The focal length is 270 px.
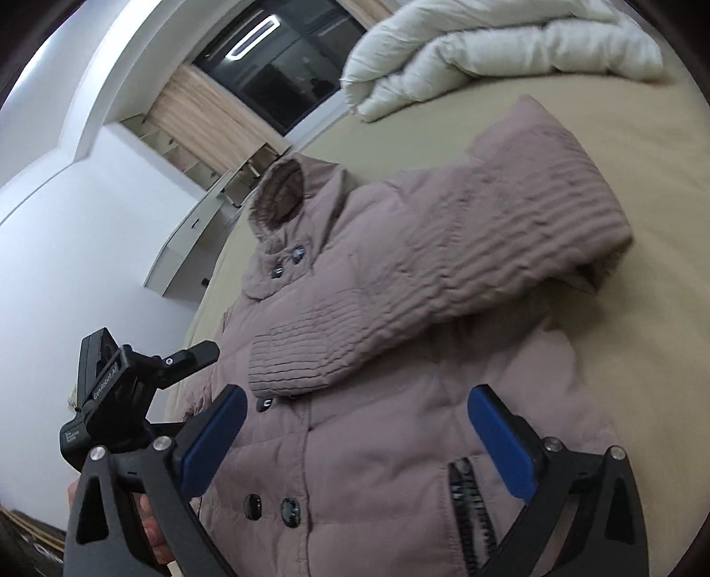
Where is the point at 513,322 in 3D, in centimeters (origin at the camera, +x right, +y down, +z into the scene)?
(8.3, 0.7, 12.8)

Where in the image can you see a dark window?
(284,58)

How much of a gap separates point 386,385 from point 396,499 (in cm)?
6.9

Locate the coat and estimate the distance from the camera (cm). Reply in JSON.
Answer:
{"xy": [377, 466], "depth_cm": 13.1}

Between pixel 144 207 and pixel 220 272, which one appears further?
pixel 144 207

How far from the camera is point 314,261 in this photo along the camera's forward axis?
307mm

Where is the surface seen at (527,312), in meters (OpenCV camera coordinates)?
(0.091, 0.002, 0.125)

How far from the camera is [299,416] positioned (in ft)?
0.65

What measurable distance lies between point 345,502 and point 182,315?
2.16 meters

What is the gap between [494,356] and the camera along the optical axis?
0.13m

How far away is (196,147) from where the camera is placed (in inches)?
82.42

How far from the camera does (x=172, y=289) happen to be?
1.81m

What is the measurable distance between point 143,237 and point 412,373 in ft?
7.96

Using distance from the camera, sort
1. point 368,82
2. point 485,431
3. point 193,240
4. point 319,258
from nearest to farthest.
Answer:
point 485,431 < point 319,258 < point 368,82 < point 193,240

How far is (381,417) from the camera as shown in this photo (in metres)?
0.15

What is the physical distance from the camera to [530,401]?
0.10m

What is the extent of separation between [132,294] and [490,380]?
217.1cm

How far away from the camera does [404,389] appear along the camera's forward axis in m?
0.15

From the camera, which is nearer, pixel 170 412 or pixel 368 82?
pixel 170 412
